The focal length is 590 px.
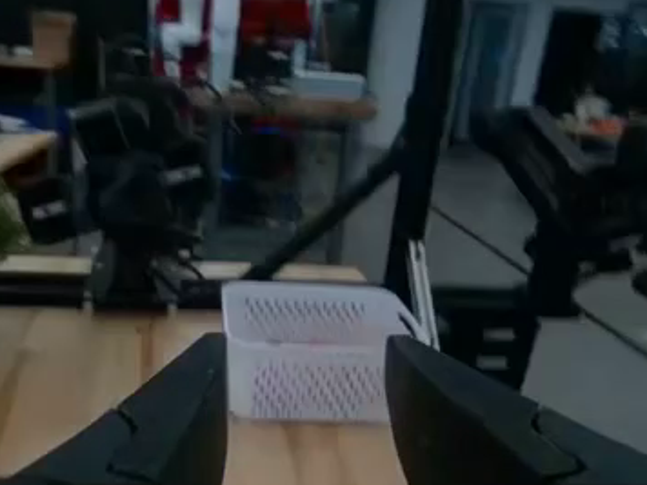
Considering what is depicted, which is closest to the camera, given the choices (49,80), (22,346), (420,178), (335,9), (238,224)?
(22,346)

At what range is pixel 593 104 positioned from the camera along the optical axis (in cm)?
506.1

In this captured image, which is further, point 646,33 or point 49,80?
point 646,33

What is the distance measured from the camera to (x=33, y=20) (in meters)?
4.114

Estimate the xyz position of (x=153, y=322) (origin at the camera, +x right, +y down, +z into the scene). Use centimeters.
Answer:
(-21.5, 10.1, 72.1)

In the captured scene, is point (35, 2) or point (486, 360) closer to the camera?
point (486, 360)

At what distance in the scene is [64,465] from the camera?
0.057 m

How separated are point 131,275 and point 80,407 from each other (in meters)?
0.245

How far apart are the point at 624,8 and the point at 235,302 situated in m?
5.322

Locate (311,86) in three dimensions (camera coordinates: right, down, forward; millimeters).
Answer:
(-59, -685, 2621)

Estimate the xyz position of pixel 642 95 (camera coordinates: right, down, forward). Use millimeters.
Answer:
(2502, -1161, 4995)

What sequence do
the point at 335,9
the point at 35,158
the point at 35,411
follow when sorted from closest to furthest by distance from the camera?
the point at 35,411
the point at 35,158
the point at 335,9

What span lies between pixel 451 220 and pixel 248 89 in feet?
6.745

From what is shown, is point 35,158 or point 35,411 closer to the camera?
point 35,411

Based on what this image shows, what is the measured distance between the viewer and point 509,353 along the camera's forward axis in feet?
2.860

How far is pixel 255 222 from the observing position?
2946mm

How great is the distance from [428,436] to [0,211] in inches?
23.17

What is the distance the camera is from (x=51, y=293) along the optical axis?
0.729 metres

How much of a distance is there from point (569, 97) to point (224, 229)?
3612 millimetres

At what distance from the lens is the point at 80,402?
1.770 ft

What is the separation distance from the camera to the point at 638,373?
273.4 cm

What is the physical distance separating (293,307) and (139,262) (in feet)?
0.731

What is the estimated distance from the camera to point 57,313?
0.708 m
